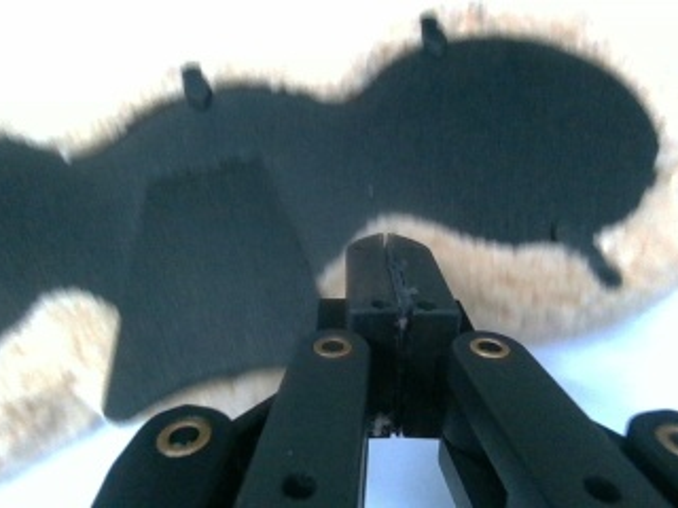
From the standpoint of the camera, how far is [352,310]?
7.9 centimetres

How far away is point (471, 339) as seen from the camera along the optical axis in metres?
0.075

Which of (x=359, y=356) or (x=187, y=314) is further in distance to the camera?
(x=187, y=314)

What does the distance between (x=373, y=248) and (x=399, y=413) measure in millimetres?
36

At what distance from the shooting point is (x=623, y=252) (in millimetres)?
139

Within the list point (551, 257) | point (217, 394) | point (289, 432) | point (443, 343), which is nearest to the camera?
point (289, 432)

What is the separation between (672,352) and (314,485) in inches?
5.00

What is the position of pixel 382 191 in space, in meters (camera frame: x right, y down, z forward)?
(0.015, -0.021, 0.157)

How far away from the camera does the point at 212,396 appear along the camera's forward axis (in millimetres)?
114

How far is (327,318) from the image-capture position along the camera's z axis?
87mm

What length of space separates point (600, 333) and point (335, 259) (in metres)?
0.081

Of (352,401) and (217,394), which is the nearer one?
(352,401)

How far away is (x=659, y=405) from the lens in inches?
4.82

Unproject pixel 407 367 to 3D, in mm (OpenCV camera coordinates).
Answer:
(12, 20, 80)

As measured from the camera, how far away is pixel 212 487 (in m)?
0.051

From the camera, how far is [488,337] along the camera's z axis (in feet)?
0.246

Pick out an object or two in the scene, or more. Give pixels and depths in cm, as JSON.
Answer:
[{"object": "board", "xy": [545, 286], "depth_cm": 12.9}]

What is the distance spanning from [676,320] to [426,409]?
0.098 m
